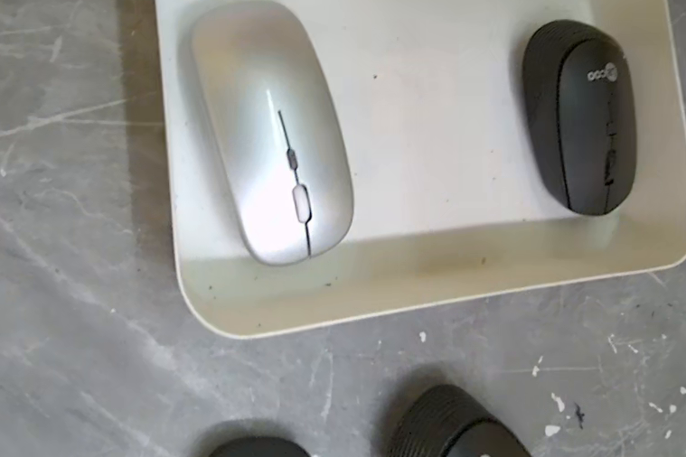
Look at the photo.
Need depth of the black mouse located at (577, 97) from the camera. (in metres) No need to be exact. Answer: 0.31 metres.
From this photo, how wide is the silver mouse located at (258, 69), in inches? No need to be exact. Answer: 2 inches.
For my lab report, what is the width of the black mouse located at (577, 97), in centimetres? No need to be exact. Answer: 6 centimetres.
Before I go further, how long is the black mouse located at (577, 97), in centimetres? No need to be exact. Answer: 10 centimetres.
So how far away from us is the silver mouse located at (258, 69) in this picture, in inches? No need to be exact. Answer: 10 inches.
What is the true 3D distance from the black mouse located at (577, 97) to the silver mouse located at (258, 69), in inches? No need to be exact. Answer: 7 inches.
